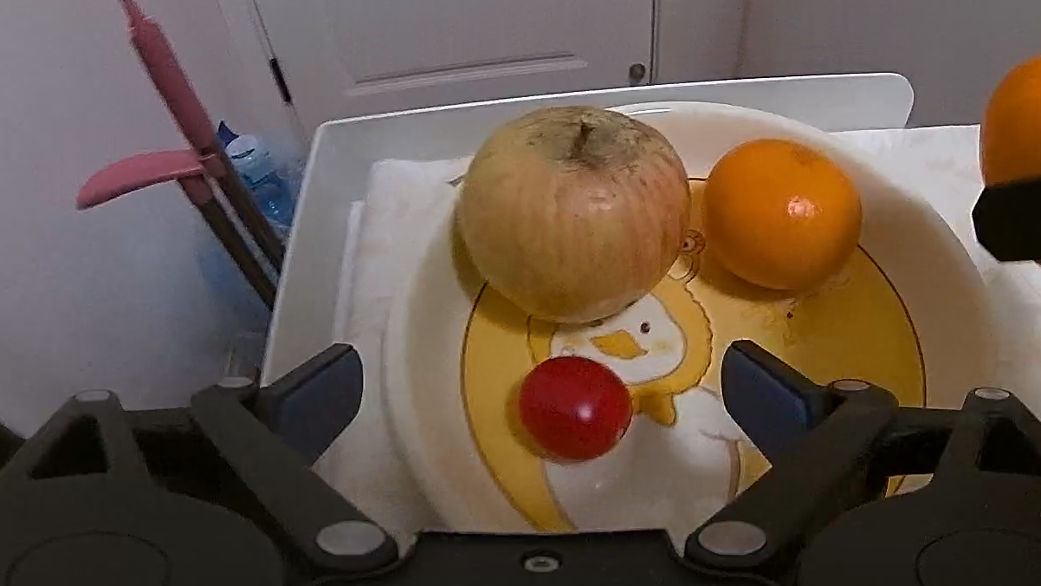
Would the orange at pixel (784,217) mostly fit inside a crop of the image's right half?
=> yes
Looking at this photo, which side of the orange at pixel (784,217) holds the small red fruit at pixel (572,405), left or right?
=> left
